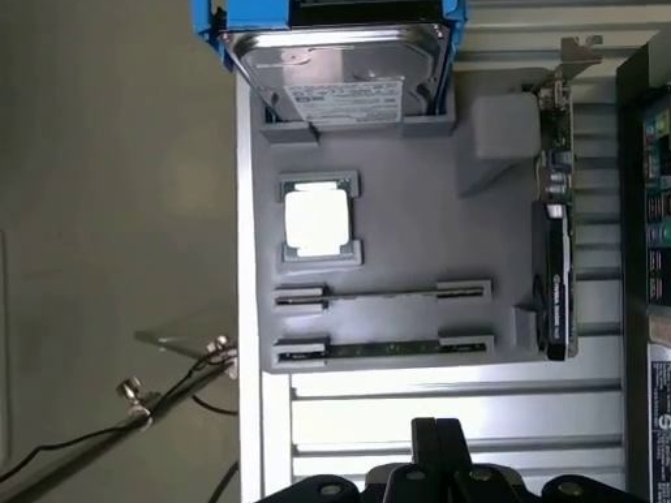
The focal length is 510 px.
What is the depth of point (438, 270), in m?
0.36
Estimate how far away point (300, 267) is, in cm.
34.9
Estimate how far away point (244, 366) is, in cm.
36.1
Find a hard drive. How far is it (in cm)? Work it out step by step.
Position in the image: (331, 56)
Edges: (223, 57), (455, 49)
Apparent size = √((455 - 223)² + (57 - 49)²) = 232 px
Physical size ≈ 10.8 cm
Depth = focal length · physical size / apparent size = 510 · 10.8 / 232 = 23.7 cm
